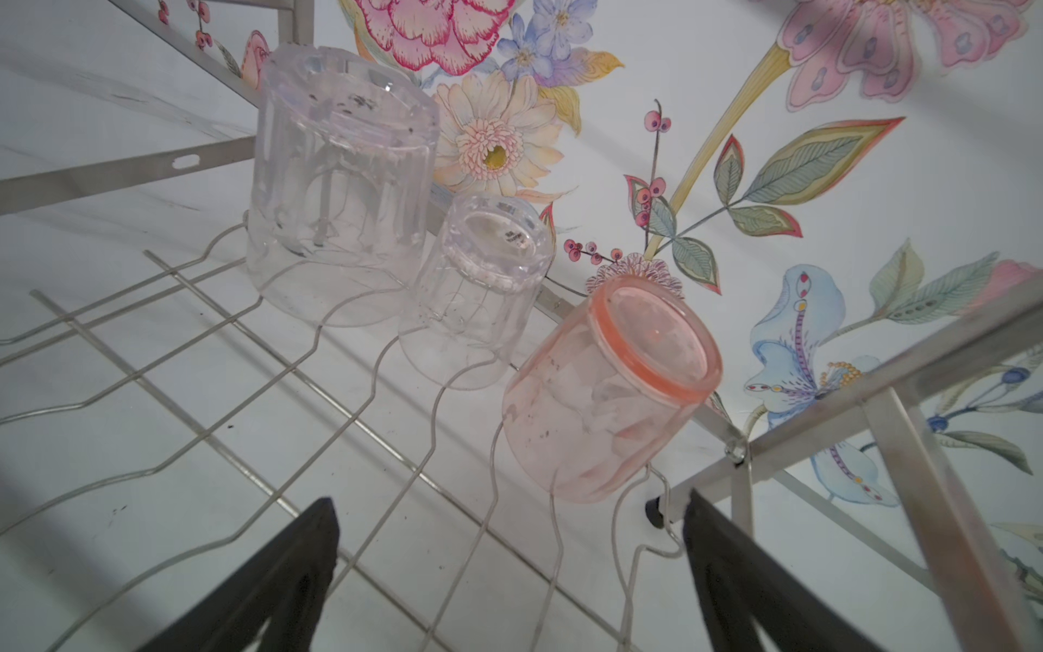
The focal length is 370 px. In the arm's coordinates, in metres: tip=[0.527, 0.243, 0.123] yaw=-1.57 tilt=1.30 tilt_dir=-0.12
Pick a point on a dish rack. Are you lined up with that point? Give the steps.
Dish rack: pixel (747, 463)
Spot straight below the gripper: (408, 604)
Error right in the image ≈ 0.147 m
Error up in the image ≈ 0.049 m
Image right, in the arm's axes = (cos(yaw), sin(yaw)) = (cos(-1.57), sin(-1.57)) = (0.001, -1.000)
Image up, in the arm's axes = (-sin(yaw), cos(yaw)) = (1.000, 0.001)
Move = error right × image right + error up × image up = 0.147 × (0.001, -1.000) + 0.049 × (1.000, 0.001) = (0.049, -0.147) m
Goal = tip + move = (0.527, 0.243) + (0.049, -0.147) = (0.576, 0.096) m
Distance to move = √(0.049² + (-0.147)²) = 0.155 m
Lined up (within 0.02 m)? 0.155 ≥ 0.02, so no
